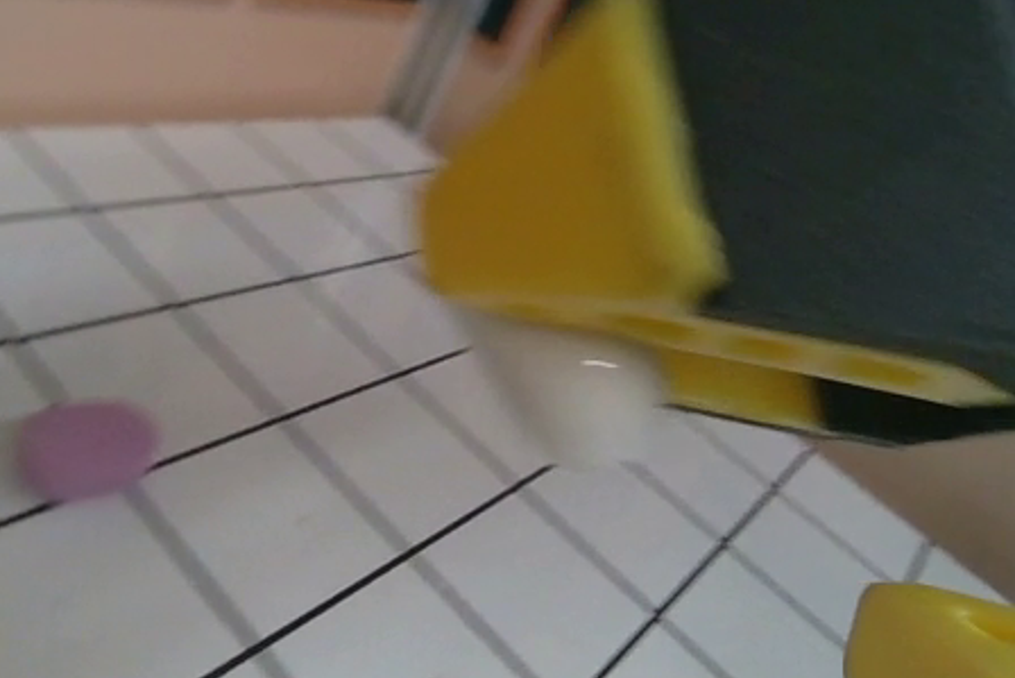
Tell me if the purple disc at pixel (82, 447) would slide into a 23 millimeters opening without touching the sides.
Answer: No
